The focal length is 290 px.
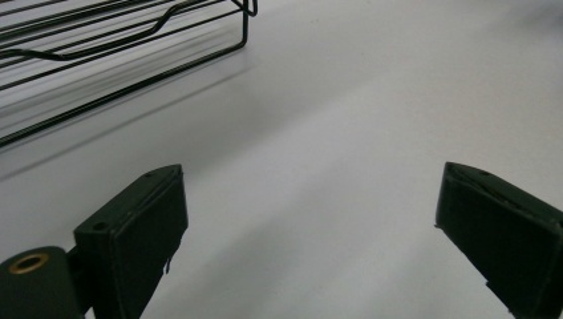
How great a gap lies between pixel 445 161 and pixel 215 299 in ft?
0.523

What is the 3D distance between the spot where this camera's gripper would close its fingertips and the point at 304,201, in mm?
51

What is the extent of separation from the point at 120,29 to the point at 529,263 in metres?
0.283

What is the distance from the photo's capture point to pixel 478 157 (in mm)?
190

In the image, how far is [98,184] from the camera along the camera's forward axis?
6.20 inches

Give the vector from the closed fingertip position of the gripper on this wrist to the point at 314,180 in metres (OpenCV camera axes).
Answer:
(0.009, 0.005, 0.057)

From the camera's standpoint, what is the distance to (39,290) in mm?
52

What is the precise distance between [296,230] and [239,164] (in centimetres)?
5.2

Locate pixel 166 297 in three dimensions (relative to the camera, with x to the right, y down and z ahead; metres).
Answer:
(-0.052, 0.062, 0.129)

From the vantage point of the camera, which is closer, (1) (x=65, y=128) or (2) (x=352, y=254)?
(2) (x=352, y=254)

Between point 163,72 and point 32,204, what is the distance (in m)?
0.114

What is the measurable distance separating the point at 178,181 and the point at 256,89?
0.450 ft

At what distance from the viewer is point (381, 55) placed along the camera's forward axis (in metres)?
0.247

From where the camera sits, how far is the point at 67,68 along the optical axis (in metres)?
0.206

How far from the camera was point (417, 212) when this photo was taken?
16.3 cm

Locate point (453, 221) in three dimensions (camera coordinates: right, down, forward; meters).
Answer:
(0.051, 0.018, 0.085)

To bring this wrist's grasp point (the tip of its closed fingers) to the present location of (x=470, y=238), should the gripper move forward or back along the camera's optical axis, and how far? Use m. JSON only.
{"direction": "back", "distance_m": 0.034}

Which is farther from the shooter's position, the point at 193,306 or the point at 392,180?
the point at 392,180

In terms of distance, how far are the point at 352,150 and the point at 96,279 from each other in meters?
0.153

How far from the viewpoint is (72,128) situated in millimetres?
177

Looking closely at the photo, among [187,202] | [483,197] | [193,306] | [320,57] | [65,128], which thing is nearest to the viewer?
[483,197]

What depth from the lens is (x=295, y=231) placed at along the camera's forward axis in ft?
0.496

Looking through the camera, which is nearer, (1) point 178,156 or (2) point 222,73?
(1) point 178,156

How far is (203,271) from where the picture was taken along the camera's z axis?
0.447 feet

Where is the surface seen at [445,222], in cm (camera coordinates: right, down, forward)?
(5.1, 1.9, 8.9)

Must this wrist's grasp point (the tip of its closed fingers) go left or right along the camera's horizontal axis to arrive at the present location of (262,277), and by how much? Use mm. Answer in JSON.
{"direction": "left", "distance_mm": 19}

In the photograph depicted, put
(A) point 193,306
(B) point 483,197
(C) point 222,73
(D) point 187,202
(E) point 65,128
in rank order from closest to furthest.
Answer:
(B) point 483,197, (A) point 193,306, (D) point 187,202, (E) point 65,128, (C) point 222,73
